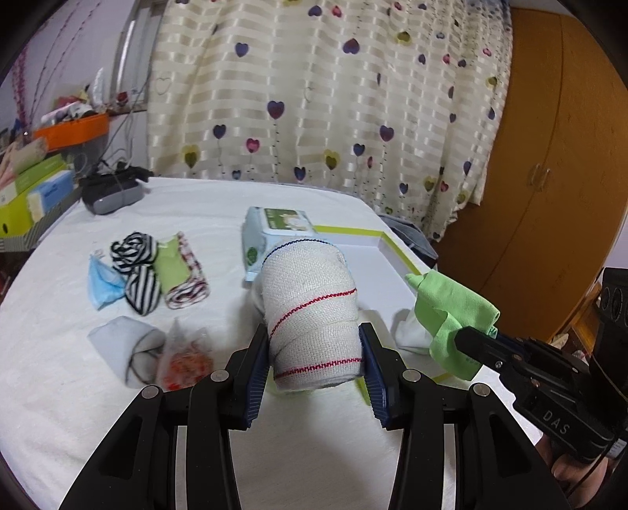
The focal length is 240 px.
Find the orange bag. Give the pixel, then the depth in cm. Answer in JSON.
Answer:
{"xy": [183, 359], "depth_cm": 15.8}

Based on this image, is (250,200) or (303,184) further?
(303,184)

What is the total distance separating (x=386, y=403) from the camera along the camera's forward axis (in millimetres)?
67

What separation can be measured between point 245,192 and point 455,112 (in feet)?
3.015

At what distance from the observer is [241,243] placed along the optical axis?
36.6cm

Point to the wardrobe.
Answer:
[550, 157]

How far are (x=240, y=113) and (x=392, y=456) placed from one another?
2.702ft

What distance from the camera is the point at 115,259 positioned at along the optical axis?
23.2 cm

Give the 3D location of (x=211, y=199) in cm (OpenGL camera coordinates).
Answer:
(-21.6, 14.3, -46.6)

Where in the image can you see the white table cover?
(205, 470)

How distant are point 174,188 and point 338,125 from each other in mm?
555

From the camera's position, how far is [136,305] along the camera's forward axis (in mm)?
204

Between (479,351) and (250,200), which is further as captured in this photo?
(250,200)

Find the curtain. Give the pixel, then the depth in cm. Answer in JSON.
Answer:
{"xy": [334, 98], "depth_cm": 65.3}

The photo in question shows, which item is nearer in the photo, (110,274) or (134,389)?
(134,389)

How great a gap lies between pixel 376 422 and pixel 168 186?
1.976 ft

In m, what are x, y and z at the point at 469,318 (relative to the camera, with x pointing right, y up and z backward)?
(0.110, -0.037, -0.142)

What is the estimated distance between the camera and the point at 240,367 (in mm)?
83

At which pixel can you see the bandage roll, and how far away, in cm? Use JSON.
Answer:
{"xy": [314, 314], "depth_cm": 9.9}

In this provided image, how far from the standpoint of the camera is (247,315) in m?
0.259

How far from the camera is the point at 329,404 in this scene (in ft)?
0.639

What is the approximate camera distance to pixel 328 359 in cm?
8.8
